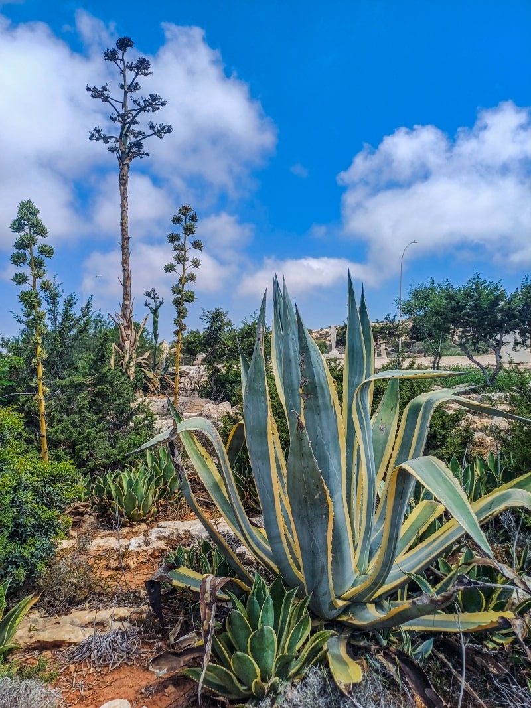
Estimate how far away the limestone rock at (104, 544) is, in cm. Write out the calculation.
Edge pixels: (88, 546), (126, 541)
Physical size ~ 30.4 cm
Apparent size = sqrt((126 - 88)**2 + (546 - 541)**2) = 38 px
Focal length ~ 420 px
Depth = focal length * physical size / apparent size = 420 * 30.4 / 38 = 336.0 cm
